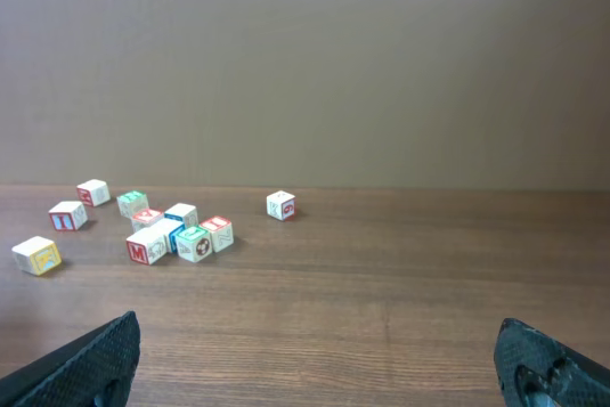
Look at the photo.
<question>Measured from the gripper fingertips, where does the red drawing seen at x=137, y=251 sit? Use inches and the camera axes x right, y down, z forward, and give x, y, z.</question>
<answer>(-8.3, 1.0, 13.2)</answer>
